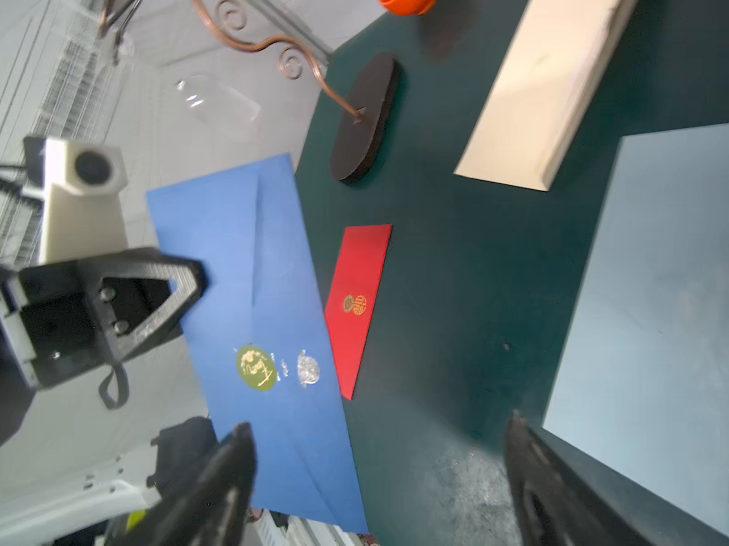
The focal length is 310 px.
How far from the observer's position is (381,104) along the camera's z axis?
0.493 metres

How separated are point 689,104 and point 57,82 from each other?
0.950 meters

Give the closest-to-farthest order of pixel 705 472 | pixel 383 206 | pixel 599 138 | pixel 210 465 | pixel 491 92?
1. pixel 210 465
2. pixel 705 472
3. pixel 599 138
4. pixel 491 92
5. pixel 383 206

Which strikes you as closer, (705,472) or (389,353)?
(705,472)

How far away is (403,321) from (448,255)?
92 millimetres

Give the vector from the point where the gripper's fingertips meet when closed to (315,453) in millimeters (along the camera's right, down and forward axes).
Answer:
(-33, 56, 97)

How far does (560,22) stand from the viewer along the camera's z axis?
0.914ft

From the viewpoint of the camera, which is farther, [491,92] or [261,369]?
[491,92]

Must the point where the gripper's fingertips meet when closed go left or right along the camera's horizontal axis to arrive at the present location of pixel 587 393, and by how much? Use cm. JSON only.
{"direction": "right", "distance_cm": 15.8}

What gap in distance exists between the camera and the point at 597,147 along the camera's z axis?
0.806 feet

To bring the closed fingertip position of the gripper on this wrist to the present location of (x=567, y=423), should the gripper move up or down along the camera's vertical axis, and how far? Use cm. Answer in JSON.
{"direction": "down", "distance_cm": 5.5}

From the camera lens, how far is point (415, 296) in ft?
1.199

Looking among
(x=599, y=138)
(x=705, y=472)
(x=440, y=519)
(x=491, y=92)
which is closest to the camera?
(x=705, y=472)

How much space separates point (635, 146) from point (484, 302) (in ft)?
0.535

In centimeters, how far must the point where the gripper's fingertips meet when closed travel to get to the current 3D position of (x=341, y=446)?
10.4

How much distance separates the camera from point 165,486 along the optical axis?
0.386 meters

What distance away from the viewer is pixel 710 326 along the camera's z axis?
0.180 metres

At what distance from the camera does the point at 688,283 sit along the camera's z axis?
0.190 meters

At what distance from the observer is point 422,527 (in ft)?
0.961

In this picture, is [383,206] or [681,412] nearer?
[681,412]

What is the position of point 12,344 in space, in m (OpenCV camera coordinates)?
(-0.203, 0.038, 0.184)

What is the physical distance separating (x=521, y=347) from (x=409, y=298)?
0.461 ft

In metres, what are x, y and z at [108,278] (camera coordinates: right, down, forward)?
(-0.165, 0.003, 0.203)

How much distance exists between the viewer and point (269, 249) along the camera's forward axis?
0.182 meters

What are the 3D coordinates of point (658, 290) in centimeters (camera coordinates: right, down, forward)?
(19.9, 1.1, 20.1)

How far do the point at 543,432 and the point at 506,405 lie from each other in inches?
1.30

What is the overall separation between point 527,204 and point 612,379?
0.486 ft
